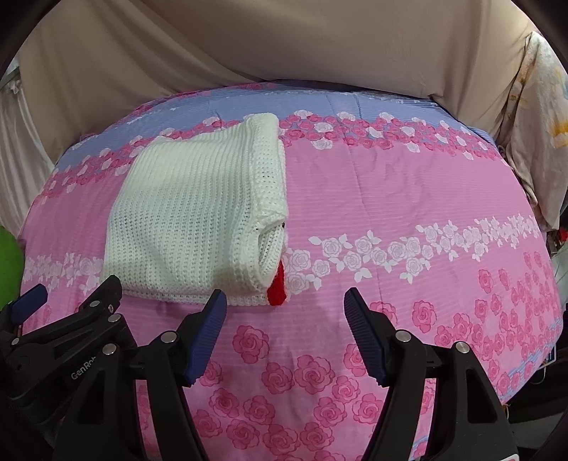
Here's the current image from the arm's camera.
Please determine how far apart the bedspread seen at (408, 184) and the surface at (306, 227) are. Measure in inches. 7.4 inches
Looking at this photo, what's the depth of the surface at (269, 278), in inches? 6.8 inches
Is the gap between the camera and the surface at (232, 82) smaller than 8.8 inches? no
